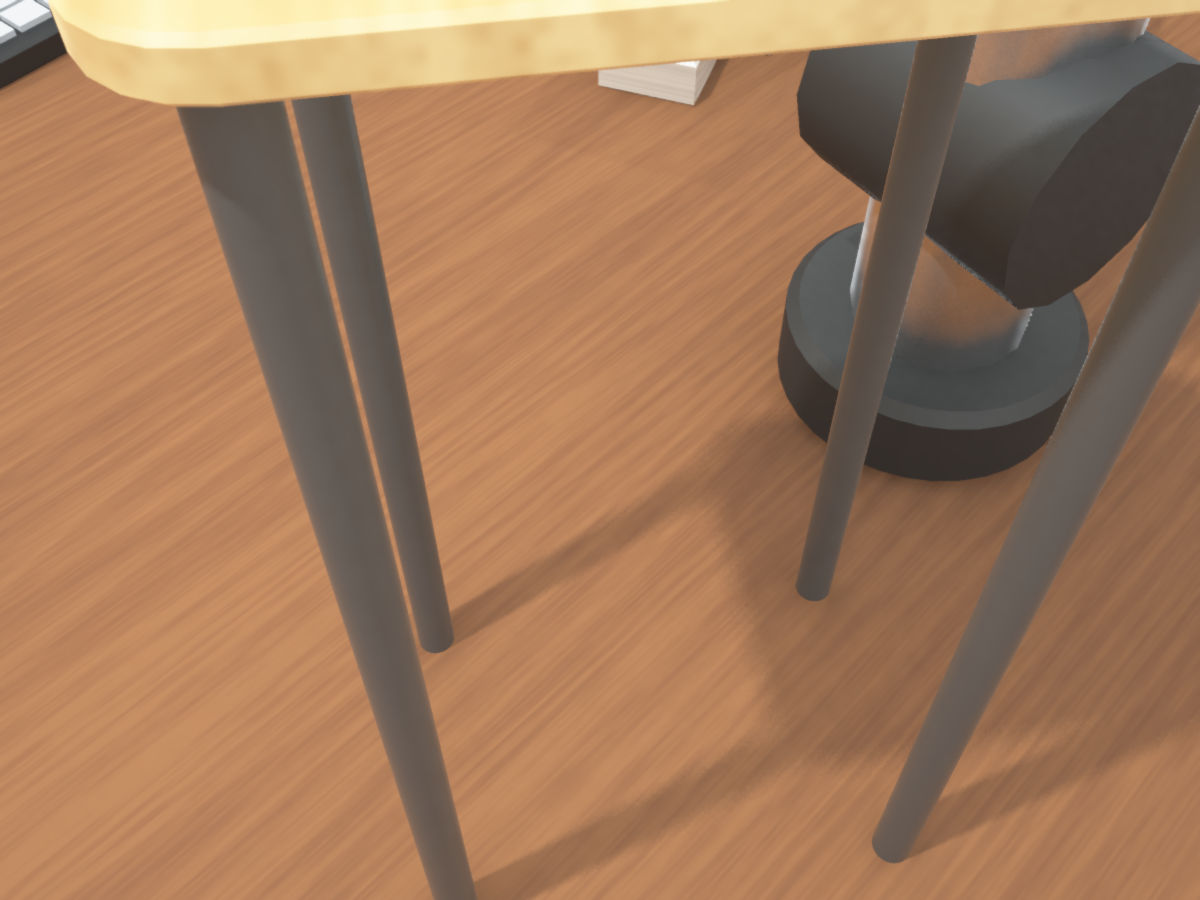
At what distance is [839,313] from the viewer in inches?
16.38

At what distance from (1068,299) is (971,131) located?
0.120 metres

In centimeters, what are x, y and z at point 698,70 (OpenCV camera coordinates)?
(4.2, -16.3, 53.2)

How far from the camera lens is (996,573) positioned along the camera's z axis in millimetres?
231

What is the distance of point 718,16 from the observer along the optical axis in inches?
4.62

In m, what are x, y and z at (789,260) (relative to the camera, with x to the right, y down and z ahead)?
(0.074, -0.074, 0.483)

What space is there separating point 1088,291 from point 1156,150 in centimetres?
14.0

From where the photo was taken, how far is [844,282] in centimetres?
42.5

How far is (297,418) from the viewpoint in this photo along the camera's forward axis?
160mm

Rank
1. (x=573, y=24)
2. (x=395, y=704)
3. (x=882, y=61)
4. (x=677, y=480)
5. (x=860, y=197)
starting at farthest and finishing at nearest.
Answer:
1. (x=860, y=197)
2. (x=677, y=480)
3. (x=882, y=61)
4. (x=395, y=704)
5. (x=573, y=24)

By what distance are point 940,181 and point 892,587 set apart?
129 mm

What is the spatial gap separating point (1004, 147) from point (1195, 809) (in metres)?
0.190

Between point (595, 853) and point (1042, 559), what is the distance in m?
0.169

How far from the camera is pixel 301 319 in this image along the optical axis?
14.7 centimetres

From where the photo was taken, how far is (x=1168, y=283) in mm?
167

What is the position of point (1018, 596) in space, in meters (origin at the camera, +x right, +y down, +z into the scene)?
(0.077, 0.027, 0.229)

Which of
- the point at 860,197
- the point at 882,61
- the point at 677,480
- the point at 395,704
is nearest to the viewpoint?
the point at 395,704

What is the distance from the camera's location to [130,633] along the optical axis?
38.1cm

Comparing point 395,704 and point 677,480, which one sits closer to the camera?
point 395,704

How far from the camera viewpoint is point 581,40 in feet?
0.384

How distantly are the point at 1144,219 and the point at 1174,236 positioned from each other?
8.79 inches

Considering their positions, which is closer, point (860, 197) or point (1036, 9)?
point (1036, 9)

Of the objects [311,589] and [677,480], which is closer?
[311,589]
